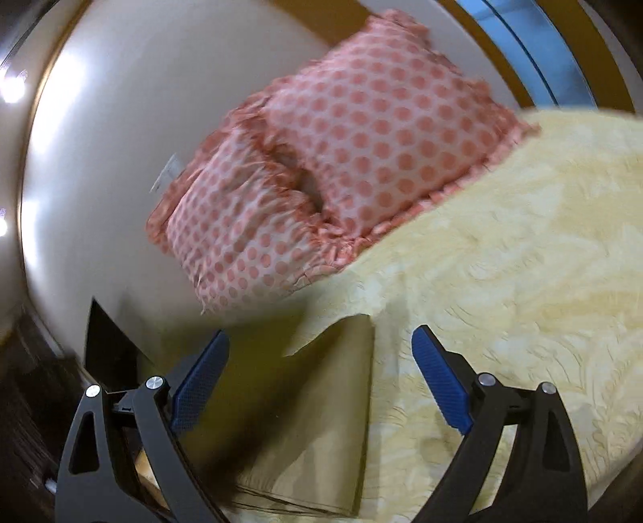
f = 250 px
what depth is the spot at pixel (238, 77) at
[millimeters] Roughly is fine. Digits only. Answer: 497
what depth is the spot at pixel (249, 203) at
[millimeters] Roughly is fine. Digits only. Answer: 545
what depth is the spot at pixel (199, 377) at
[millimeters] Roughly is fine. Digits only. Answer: 78
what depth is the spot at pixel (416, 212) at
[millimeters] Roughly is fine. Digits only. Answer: 404
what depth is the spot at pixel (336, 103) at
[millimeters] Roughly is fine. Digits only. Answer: 394
